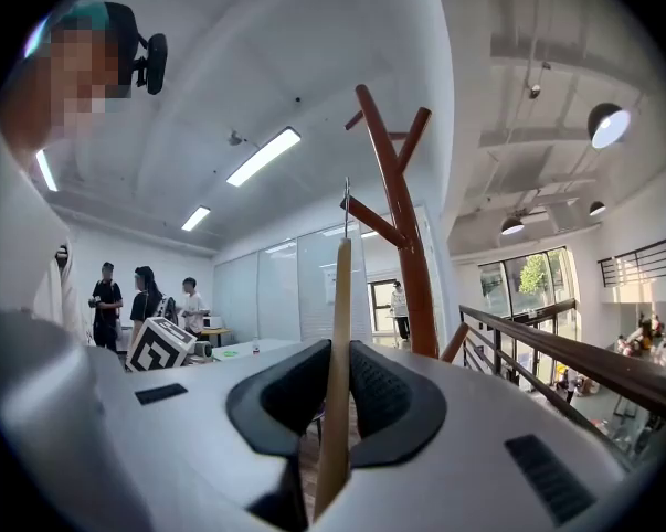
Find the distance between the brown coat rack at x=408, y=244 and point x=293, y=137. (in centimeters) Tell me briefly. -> Measured point to point, the brown coat rack at x=408, y=244 and point x=293, y=137 are 186.2 cm apart.
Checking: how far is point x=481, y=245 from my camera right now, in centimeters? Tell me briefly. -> The distance from the camera to point x=481, y=245 is 369.8 cm.
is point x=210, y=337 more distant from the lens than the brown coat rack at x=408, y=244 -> Yes
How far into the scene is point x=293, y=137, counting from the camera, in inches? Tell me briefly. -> The camera is separated from point x=293, y=137 by 56.5 in.
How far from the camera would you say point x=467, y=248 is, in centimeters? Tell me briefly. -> In this image, the depth of point x=467, y=248 is roughly 387.8 cm.
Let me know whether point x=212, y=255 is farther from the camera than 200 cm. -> Yes
